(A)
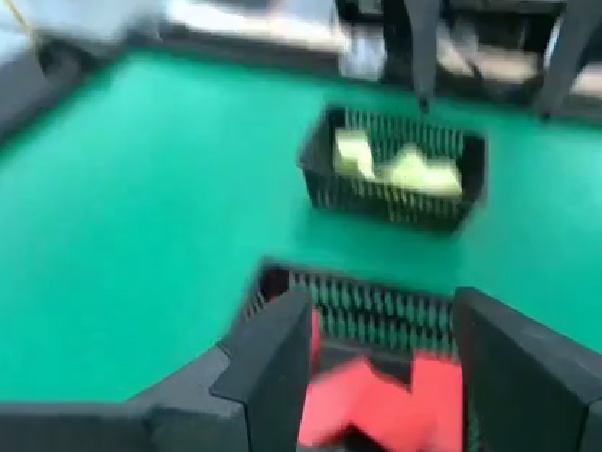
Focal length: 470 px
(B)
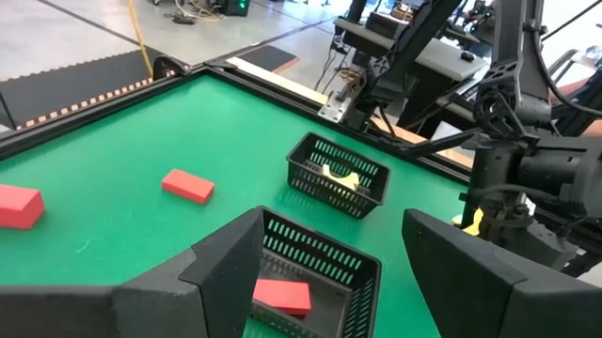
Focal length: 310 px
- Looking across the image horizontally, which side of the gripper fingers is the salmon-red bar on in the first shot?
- right
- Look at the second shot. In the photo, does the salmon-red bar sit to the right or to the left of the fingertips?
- left
